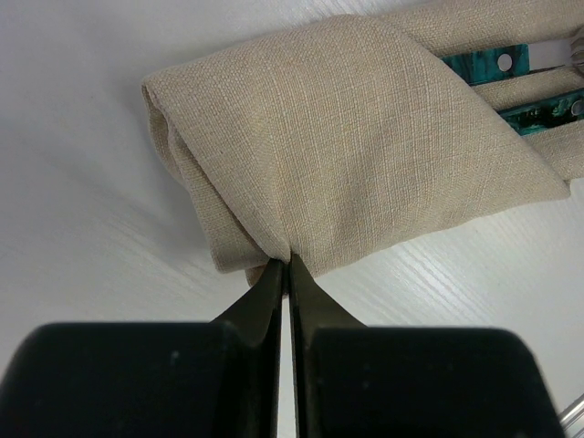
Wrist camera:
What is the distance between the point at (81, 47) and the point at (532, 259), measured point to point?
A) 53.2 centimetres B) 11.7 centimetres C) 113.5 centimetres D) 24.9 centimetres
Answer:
D)
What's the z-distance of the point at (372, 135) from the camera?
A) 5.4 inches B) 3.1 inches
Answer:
A)
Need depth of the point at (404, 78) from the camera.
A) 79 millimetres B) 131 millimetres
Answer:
B)
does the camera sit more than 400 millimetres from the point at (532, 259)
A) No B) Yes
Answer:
A)
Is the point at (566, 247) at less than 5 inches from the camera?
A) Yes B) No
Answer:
B)
